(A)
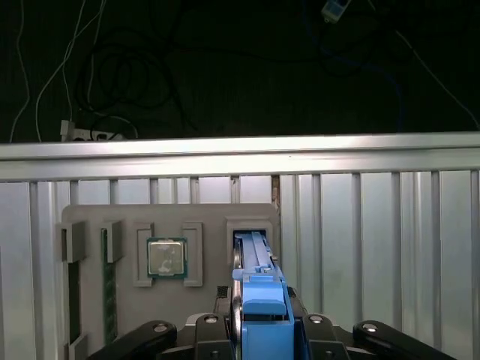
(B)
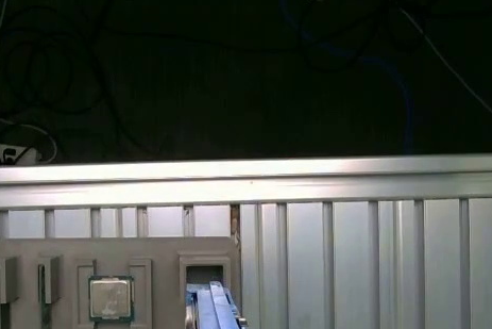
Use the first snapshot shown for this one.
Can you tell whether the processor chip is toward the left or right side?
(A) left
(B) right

A

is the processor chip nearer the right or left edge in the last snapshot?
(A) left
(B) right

A

